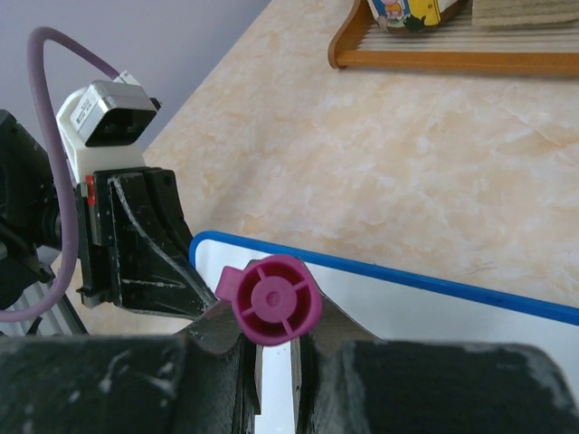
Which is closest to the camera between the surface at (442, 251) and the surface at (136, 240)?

The surface at (136, 240) is closer.

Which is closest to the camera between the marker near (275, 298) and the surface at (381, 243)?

The marker near (275, 298) is closer.

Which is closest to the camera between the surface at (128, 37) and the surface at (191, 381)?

The surface at (191, 381) is closer.

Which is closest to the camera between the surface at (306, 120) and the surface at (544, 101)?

The surface at (544, 101) is closer.

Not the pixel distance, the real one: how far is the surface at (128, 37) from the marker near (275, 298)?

I get 67.0 cm.

